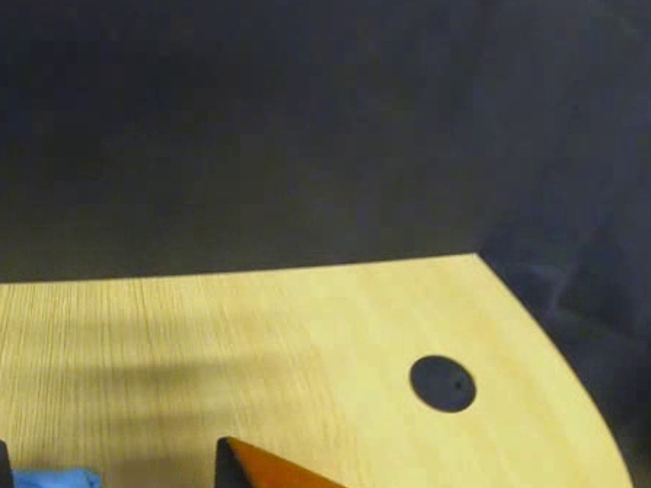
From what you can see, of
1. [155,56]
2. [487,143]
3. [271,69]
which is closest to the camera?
[155,56]

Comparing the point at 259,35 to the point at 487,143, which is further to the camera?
the point at 487,143

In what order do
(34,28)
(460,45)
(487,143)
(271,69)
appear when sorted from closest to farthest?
(34,28) < (271,69) < (460,45) < (487,143)

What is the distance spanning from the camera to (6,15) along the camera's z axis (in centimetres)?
14.3

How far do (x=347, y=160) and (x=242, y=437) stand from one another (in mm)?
184

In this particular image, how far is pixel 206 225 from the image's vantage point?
11.14 inches

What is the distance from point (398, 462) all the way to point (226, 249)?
18.9 centimetres

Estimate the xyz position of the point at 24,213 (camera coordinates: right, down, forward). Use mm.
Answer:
(-168, -21, 222)

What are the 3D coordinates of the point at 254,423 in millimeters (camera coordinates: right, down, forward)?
(-31, 108, 234)

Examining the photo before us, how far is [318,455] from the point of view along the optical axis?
0.743 ft

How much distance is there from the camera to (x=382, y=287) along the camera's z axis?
0.37 m

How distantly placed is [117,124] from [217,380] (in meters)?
0.17

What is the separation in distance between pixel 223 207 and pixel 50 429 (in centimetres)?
17.5

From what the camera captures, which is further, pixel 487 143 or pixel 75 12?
pixel 487 143

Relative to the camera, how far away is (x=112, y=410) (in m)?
0.21

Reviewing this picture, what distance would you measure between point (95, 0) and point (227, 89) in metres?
0.08

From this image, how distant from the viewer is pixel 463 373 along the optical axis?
30.8 cm

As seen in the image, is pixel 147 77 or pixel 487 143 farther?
pixel 487 143

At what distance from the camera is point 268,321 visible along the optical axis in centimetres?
30.5

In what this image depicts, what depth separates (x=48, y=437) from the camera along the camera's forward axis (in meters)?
0.18

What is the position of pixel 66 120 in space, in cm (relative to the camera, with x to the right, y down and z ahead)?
(-12.0, -7.1, 19.3)

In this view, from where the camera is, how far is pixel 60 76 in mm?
175
